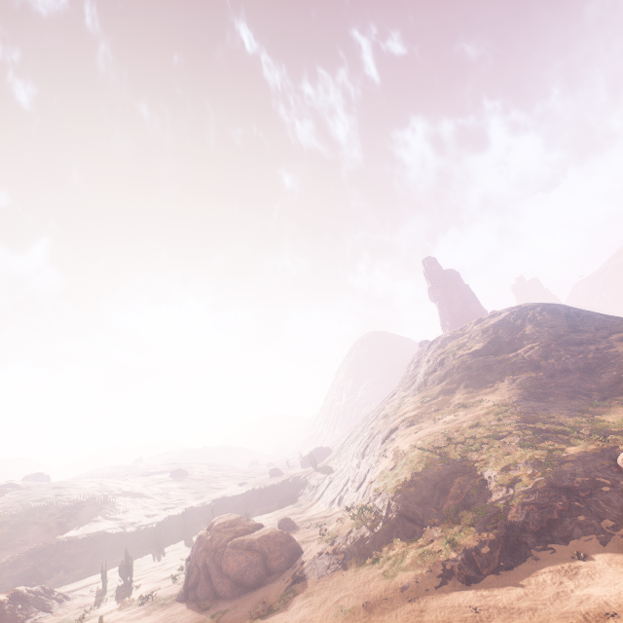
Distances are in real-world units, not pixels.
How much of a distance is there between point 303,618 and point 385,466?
49.6ft

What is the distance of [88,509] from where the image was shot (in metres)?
65.2

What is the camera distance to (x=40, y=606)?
31828 mm

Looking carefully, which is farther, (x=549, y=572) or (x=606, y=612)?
(x=549, y=572)

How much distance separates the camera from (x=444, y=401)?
4325 cm

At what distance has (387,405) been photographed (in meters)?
64.6

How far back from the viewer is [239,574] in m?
24.6

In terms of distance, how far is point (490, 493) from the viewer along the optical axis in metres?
21.8

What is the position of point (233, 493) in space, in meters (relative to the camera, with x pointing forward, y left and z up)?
(69.06, 17.37, -40.25)

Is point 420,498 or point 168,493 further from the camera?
point 168,493

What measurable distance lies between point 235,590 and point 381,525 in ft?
41.9

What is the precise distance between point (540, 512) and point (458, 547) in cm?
553

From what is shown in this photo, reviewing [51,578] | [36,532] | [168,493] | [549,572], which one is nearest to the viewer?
[549,572]

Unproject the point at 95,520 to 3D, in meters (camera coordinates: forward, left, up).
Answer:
(61.84, 42.81, -41.45)

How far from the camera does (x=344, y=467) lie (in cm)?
5484

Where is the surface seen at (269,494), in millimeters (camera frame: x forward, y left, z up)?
(66188, 8997, -38989)

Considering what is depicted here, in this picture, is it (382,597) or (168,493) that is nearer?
(382,597)

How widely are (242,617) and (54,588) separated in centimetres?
4606

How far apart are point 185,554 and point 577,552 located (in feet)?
155

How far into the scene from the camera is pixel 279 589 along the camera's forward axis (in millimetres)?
22062

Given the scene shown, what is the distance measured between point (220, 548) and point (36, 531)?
55.3 m

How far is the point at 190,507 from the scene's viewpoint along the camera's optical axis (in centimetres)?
6594

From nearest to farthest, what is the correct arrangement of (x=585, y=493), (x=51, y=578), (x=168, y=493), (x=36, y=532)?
(x=585, y=493) < (x=51, y=578) < (x=36, y=532) < (x=168, y=493)
